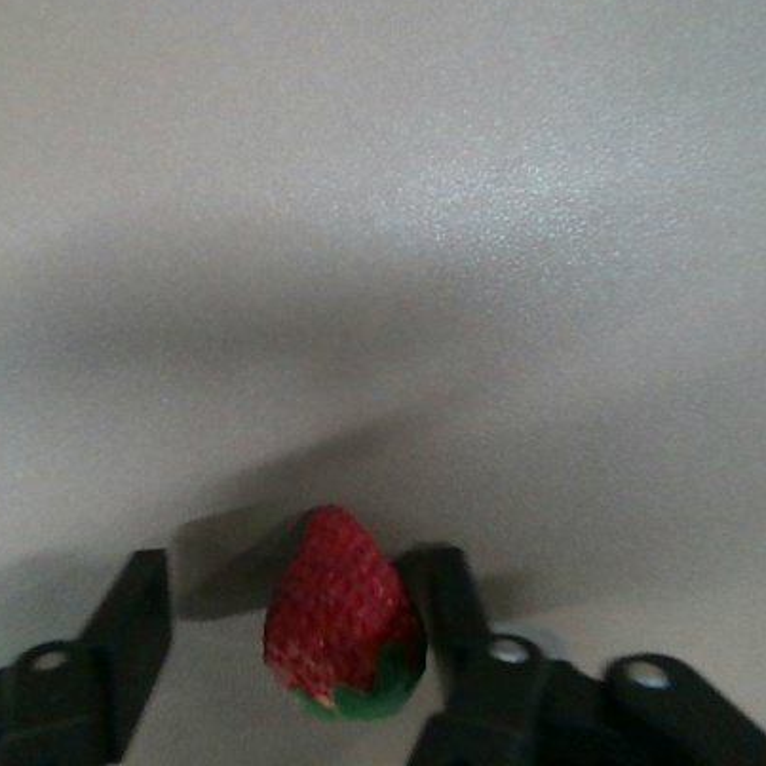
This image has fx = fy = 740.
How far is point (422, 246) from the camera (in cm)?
15.3
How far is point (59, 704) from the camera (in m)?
0.10
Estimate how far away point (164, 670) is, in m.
0.16
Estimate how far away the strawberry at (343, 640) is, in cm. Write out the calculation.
True size ≈ 3.1 cm
Endpoints: (311, 710), (383, 557)
Apparent size = √((383 - 311)² + (710 - 557)²) = 169 px
Distance from the camera = focal length × true size / apparent size = 740 × 3.1 / 169 = 13.6 cm
